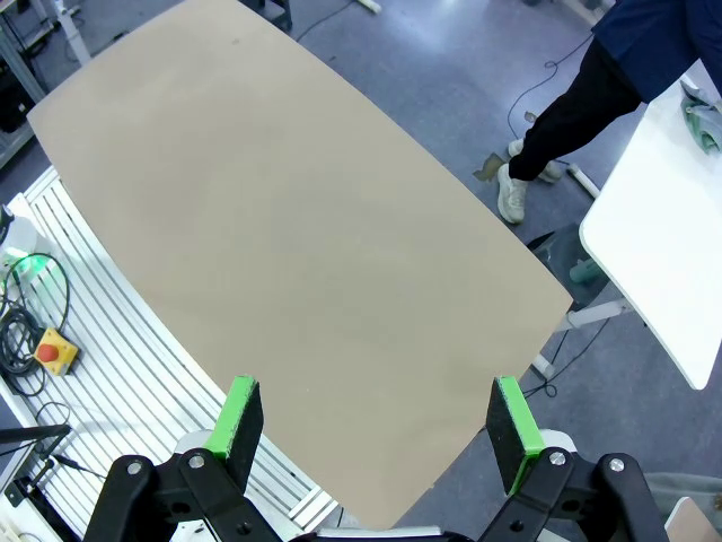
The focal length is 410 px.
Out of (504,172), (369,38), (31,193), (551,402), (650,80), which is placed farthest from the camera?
(369,38)

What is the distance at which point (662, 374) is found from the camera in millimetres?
1759

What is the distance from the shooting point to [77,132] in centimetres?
70.0

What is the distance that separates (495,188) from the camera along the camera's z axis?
185.7 centimetres

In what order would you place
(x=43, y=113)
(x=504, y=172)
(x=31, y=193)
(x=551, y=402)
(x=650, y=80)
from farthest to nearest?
(x=504, y=172)
(x=551, y=402)
(x=650, y=80)
(x=31, y=193)
(x=43, y=113)

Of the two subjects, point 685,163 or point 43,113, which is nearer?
point 43,113

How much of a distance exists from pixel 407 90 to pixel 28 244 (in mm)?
1796

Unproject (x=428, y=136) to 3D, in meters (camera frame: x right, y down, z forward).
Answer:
(0.317, -0.687, 1.870)

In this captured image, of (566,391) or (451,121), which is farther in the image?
(451,121)

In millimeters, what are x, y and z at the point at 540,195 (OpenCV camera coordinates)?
(891, -415, 1884)

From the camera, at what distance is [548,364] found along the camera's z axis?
164.5 centimetres

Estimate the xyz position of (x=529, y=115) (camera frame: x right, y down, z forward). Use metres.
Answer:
(0.933, -0.910, 2.029)

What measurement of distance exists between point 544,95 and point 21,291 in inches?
101.61

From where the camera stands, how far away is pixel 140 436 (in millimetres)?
710

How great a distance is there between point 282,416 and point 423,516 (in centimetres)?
113.9

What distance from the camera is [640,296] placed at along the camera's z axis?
825mm

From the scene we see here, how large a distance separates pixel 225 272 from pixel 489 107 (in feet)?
6.018

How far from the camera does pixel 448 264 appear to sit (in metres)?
0.749

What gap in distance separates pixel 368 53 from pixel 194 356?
6.237ft

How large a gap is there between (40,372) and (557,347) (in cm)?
189.1

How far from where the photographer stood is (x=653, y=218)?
892mm

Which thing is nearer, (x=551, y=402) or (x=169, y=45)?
(x=169, y=45)

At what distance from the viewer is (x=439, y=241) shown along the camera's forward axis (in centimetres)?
75.8
